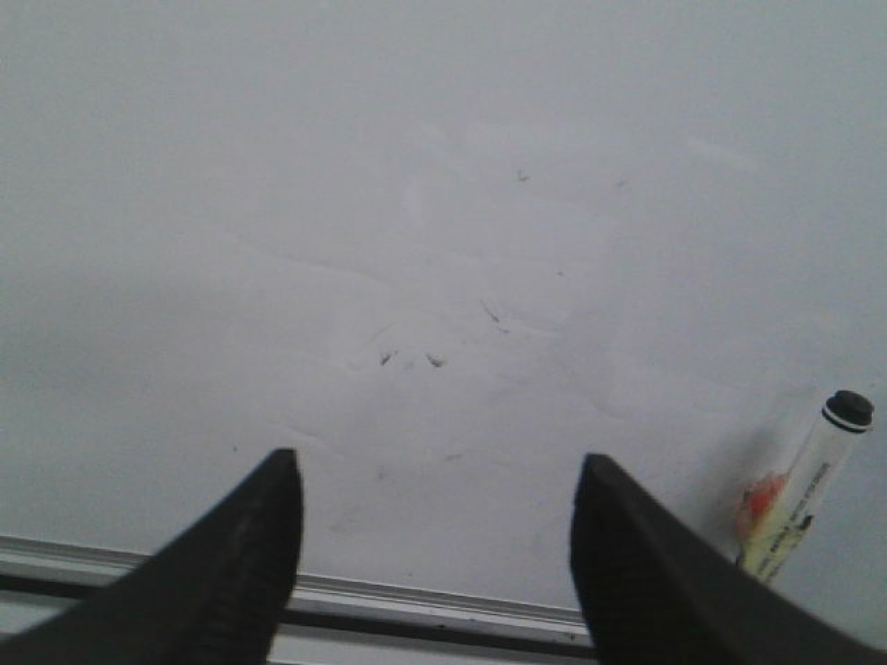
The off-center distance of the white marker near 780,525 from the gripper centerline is 5.2 inches to the right.
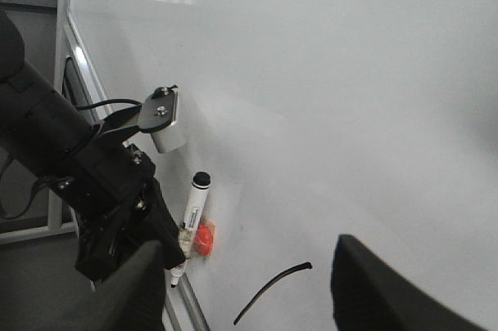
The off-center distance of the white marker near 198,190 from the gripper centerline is 1.7 inches to the left.
